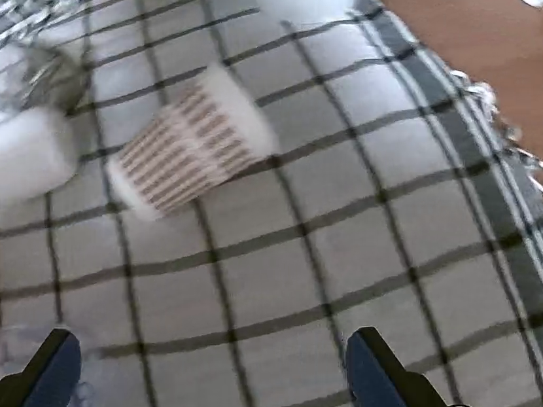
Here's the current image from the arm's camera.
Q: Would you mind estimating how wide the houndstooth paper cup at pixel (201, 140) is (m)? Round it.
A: roughly 0.06 m
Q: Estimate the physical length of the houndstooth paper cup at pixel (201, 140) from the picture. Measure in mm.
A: close to 99 mm
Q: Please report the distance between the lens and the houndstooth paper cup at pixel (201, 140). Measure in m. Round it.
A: Estimated at 0.23 m.
